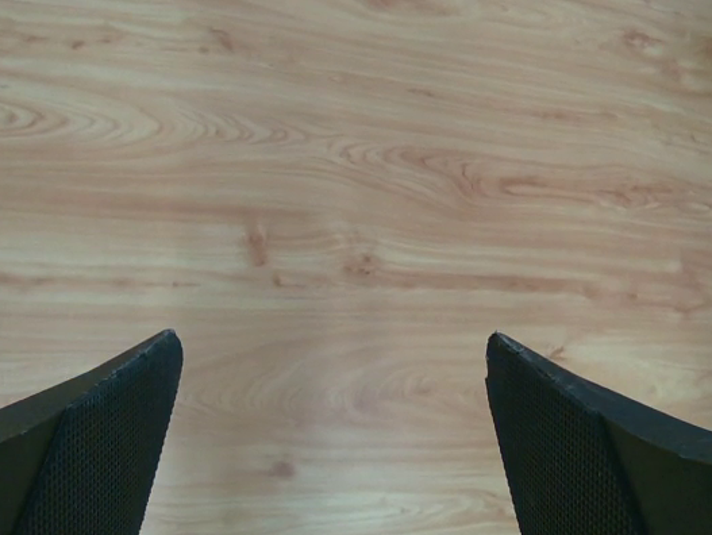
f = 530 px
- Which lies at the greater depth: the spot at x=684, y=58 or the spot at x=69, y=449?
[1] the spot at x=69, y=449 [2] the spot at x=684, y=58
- 2
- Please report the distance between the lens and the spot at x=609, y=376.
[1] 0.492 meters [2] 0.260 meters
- 1
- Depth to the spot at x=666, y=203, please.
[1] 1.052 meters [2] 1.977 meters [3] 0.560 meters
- 3
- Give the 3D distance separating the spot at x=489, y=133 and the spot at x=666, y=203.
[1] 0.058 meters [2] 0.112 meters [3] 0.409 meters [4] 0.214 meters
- 4
